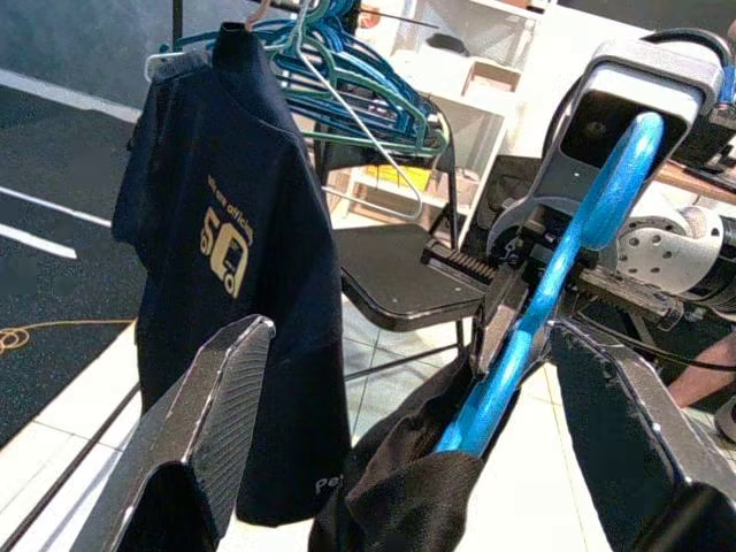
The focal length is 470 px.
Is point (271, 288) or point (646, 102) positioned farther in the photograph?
point (271, 288)

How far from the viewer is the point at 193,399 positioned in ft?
0.247

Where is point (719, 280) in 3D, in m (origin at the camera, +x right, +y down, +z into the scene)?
(0.202, 0.003, 0.267)

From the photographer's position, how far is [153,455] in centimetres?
6.6

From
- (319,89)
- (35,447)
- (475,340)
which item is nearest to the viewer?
(475,340)

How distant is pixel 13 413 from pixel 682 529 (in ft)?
3.818

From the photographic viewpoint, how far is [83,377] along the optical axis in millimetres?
1015

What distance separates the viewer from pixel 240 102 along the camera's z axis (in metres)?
0.426

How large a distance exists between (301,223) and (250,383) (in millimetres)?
321

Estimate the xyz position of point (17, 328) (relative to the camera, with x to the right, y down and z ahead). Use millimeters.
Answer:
(-821, 124, 1073)

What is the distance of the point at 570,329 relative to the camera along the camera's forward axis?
100mm

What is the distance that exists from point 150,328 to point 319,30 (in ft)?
1.466

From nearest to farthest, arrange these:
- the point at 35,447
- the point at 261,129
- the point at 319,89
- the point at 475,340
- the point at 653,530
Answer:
1. the point at 653,530
2. the point at 475,340
3. the point at 261,129
4. the point at 319,89
5. the point at 35,447

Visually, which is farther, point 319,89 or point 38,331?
point 38,331

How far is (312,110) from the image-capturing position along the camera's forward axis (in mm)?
574

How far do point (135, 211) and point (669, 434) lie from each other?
643 millimetres

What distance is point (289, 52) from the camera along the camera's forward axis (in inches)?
20.52

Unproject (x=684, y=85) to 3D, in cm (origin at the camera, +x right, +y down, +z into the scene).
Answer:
(11.4, -6.9, 16.8)

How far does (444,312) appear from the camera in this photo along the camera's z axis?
101.6 centimetres

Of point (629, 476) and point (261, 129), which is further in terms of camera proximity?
point (261, 129)

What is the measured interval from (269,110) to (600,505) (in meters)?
0.389

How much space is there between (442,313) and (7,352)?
95.7 cm

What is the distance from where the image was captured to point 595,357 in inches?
3.49
